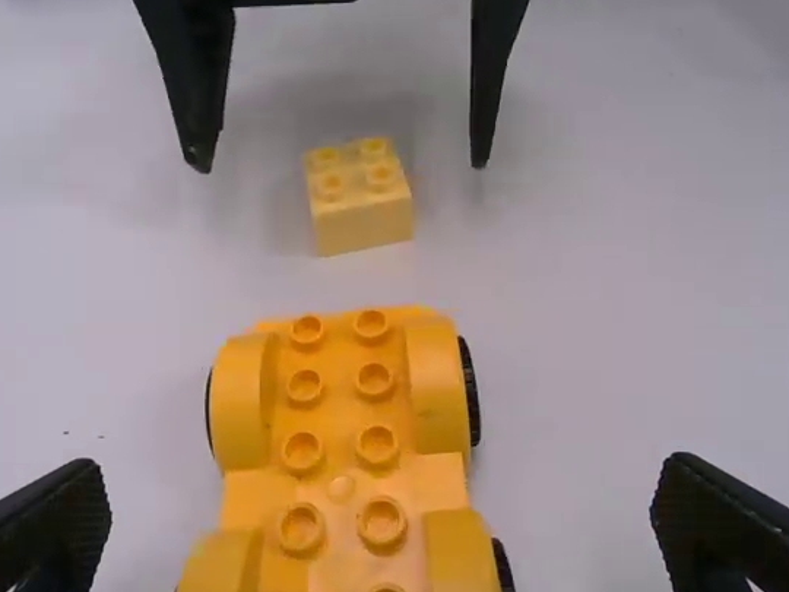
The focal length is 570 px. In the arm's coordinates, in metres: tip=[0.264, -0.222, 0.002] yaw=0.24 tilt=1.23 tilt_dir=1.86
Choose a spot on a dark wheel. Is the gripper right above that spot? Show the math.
Dark wheel: pixel (507, 572)
Spot straight below the gripper: (398, 535)
Gap right in the image ≈ 0.020 m
Gap up in the image ≈ -0.007 m
Image right, in the arm's axes = (cos(yaw), sin(yaw)) = (cos(0.24), sin(0.24)) = (0.971, 0.238)
Image up, in the arm's axes = (-sin(yaw), cos(yaw)) = (-0.238, 0.971)
Move = gap right * image right + gap up * image up = 0.020 * (0.971, 0.238) + (-0.007) * (-0.238, 0.971) = (0.021, -0.002) m
Goal = tip + move = (0.264, -0.222) + (0.021, -0.002) = (0.285, -0.224) m
Distance to move = sqrt(0.021^2 + (-0.002)^2) = 0.021 m
Lined up (within 0.02 m)? 0.021 >= 0.02, so no
